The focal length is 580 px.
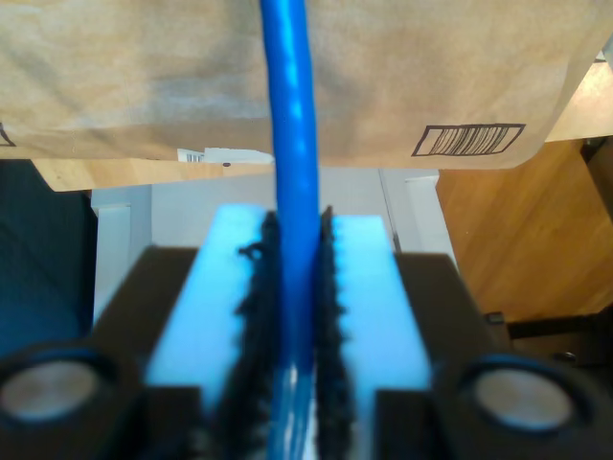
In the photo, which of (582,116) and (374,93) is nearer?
(374,93)

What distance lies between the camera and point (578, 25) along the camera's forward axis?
1.186 ft

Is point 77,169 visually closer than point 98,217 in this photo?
Yes

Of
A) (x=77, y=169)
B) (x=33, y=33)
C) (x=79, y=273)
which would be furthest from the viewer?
(x=79, y=273)

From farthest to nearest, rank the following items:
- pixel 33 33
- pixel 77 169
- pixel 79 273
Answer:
pixel 79 273, pixel 77 169, pixel 33 33

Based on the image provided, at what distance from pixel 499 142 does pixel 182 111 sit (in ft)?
0.72

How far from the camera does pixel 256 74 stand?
1.168ft

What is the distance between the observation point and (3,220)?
1.23 metres

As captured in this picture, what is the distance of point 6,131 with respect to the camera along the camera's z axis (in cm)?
35.5

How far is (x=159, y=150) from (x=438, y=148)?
0.19m

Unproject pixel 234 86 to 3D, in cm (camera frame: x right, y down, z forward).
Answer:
(-4.9, -8.7, 35.9)

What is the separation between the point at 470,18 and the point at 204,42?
15.8 cm

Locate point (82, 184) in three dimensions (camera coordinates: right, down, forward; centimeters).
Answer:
(-21.9, -4.1, 55.9)

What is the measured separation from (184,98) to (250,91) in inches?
1.61

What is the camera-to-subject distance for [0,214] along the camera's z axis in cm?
122.2

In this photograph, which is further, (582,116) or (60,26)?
(582,116)

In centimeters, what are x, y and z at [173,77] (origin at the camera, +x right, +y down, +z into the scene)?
(-8.4, -9.1, 35.5)

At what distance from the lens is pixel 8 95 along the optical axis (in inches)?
13.33

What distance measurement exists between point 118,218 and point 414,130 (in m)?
1.47

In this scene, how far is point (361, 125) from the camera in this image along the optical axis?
1.286ft

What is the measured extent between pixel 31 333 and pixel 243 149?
3.491 feet

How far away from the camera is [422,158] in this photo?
42.6 centimetres

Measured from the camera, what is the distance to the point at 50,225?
4.733 feet
